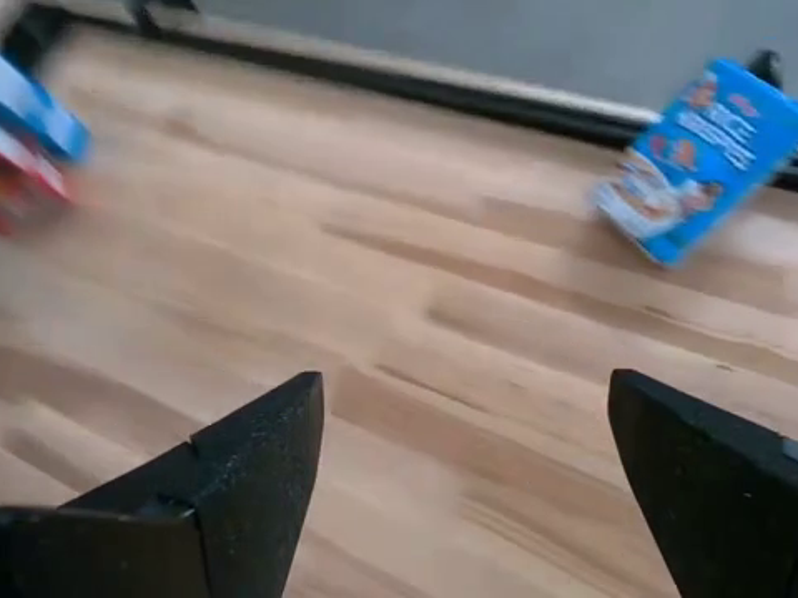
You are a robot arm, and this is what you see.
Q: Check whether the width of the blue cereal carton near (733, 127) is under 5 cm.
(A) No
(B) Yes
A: A
